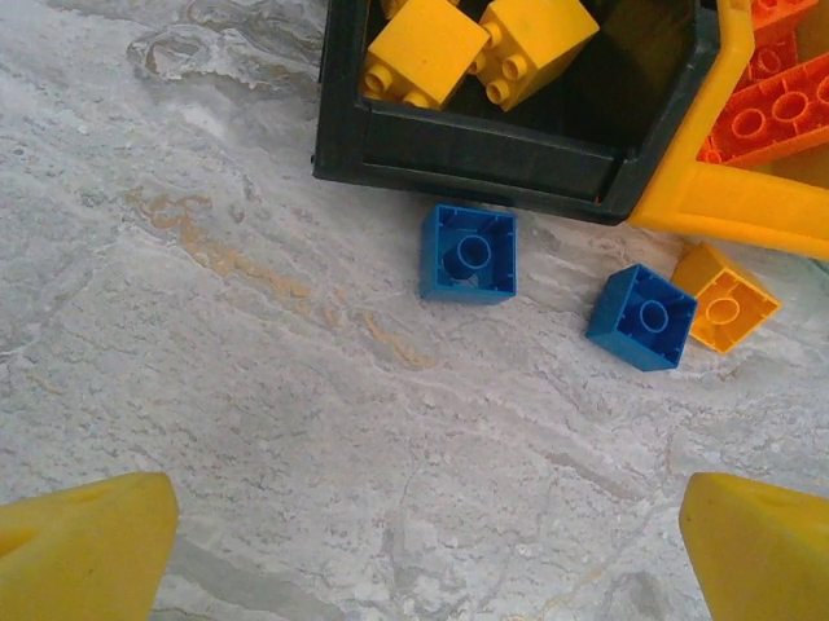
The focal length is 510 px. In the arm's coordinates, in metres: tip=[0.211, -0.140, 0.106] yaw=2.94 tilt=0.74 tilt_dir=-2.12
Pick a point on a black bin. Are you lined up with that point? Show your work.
Black bin: pixel (492, 148)
Spot straight below the gripper: (351, 469)
Gap right in the picture ≈ 0.037 m
Gap up in the picture ≈ 0.105 m
Picture right, in the arm's axes = (cos(yaw), sin(yaw)) = (cos(2.94), sin(2.94)) = (-0.980, 0.200)
Picture up, in the arm's axes = (-sin(yaw), cos(yaw)) = (-0.200, -0.980)
Move = gap right × picture right + gap up × picture up = 0.037 × (-0.980, 0.200) + 0.105 × (-0.200, -0.980) = (-0.057, -0.095) m
New position = tip + move = (0.211, -0.140) + (-0.057, -0.095) = (0.154, -0.235) m
Distance to move = √((-0.057)² + (-0.095)²) = 0.111 m
Lined up (within 0.02 m)? 0.111 ≥ 0.02, so no
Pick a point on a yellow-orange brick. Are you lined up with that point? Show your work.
Yellow-orange brick: pixel (726, 302)
Spot straight below the gripper: (351, 469)
Gap right in the picture ≈ 0.155 m
Gap up in the picture ≈ 0.066 m
Picture right, in the arm's axes = (cos(yaw), sin(yaw)) = (cos(2.94), sin(2.94)) = (-0.980, 0.200)
Picture up, in the arm's axes = (-sin(yaw), cos(yaw)) = (-0.200, -0.980)
Move = gap right × picture right + gap up × picture up = 0.155 × (-0.980, 0.200) + 0.066 × (-0.200, -0.980) = (-0.165, -0.034) m
New position = tip + move = (0.211, -0.140) + (-0.165, -0.034) = (0.046, -0.174) m
Distance to move = √((-0.165)² + (-0.034)²) = 0.168 m
Lined up (within 0.02 m)? 0.168 ≥ 0.02, so no
